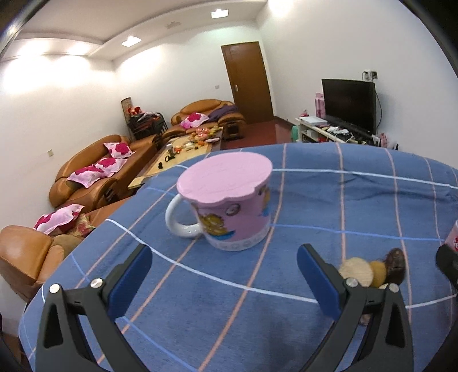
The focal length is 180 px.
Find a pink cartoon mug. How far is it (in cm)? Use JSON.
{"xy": [225, 187], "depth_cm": 15.4}
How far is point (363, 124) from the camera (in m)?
1.05
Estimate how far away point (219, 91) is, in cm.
347.7
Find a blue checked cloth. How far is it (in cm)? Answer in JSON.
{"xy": [209, 309], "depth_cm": 13.5}
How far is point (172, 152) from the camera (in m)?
1.58
